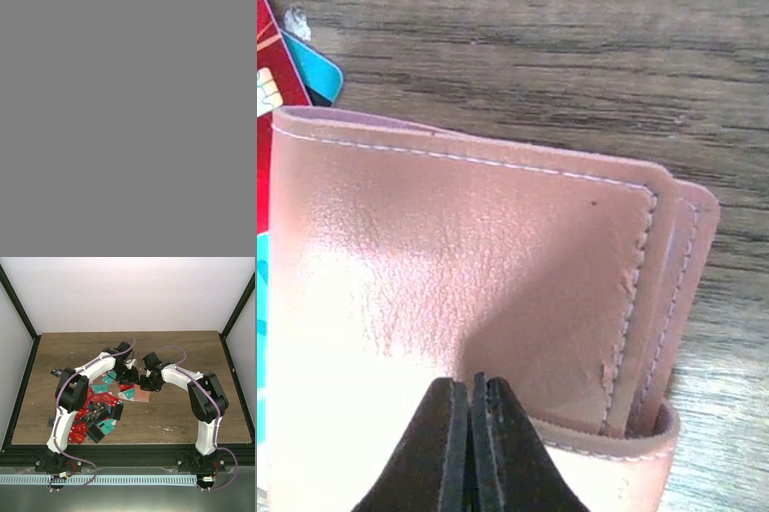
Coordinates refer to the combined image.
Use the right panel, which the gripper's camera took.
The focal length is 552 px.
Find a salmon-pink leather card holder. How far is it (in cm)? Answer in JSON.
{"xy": [449, 256], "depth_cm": 9.1}
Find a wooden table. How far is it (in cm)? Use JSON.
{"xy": [646, 2], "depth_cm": 9.1}
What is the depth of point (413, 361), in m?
0.098
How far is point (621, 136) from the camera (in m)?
0.097
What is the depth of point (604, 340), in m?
0.086
